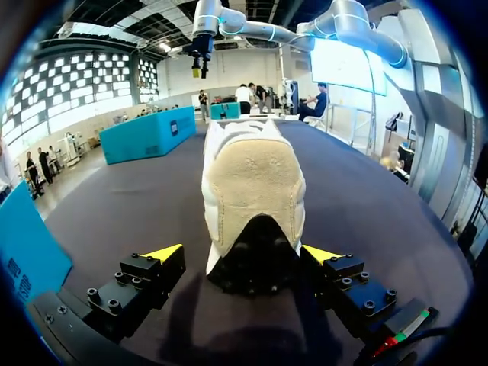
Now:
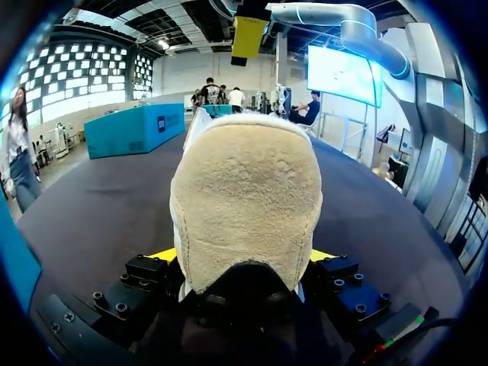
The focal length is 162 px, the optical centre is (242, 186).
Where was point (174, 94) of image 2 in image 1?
[181, 94]
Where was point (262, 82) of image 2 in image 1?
[268, 77]
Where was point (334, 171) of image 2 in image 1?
[338, 163]
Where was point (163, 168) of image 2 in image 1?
[180, 169]
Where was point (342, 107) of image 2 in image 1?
[349, 97]
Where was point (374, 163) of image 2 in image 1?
[384, 152]
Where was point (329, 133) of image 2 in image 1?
[339, 125]
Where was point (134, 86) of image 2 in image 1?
[140, 90]
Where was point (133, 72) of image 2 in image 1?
[138, 77]
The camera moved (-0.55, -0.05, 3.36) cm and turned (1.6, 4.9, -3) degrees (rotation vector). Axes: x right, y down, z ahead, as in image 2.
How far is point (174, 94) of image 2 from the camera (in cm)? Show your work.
Same point in image 1: (181, 94)
Lens distortion: too large to triangulate
Depth: about 515.7 cm
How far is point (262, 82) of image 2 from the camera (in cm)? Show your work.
Same point in image 1: (268, 77)
Lens distortion: too large to triangulate
Depth: about 525.5 cm
